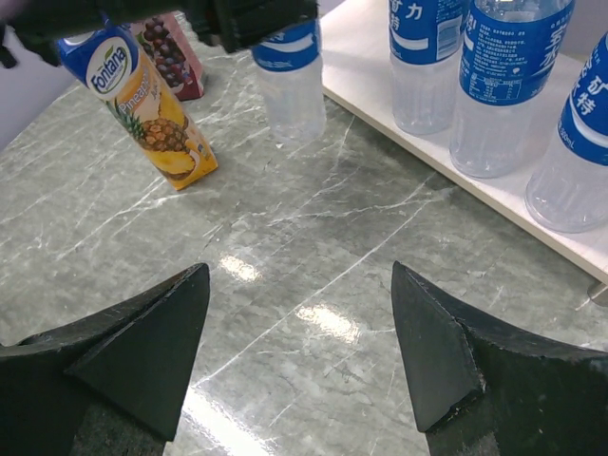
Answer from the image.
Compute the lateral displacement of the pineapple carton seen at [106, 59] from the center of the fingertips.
19.8 centimetres to the left
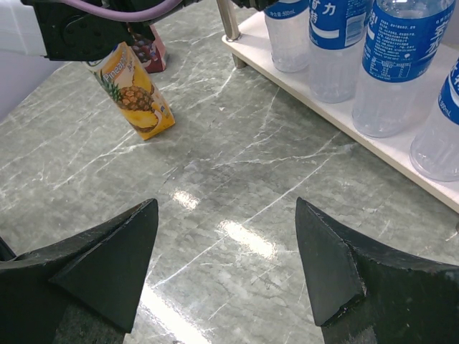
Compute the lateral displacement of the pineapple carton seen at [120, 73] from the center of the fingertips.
16.5 centimetres to the left
